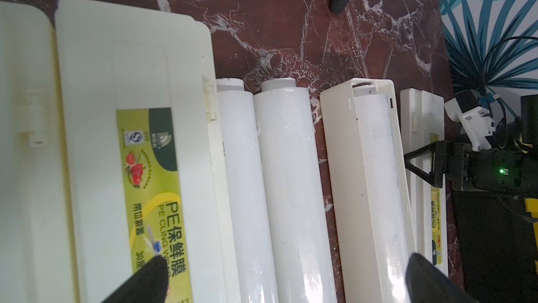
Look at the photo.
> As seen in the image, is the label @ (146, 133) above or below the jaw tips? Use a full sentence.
The label @ (146, 133) appears above the jaw tips in the image.
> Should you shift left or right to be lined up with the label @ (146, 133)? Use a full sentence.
To line up with the label @ (146, 133), the gripper must shift left.
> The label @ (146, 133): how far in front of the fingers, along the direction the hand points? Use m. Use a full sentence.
The approach depth from the fingertips to the label @ (146, 133) is about 0.070 metres.
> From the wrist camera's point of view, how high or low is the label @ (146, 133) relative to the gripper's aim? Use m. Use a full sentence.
According to the wrist camera, the label @ (146, 133) sits relative to the claw's center line at 0.018 metres up.
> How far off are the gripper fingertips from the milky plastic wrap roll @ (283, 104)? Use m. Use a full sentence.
Right now, the milky plastic wrap roll @ (283, 104) is 0.165 metres from the gripper tips.
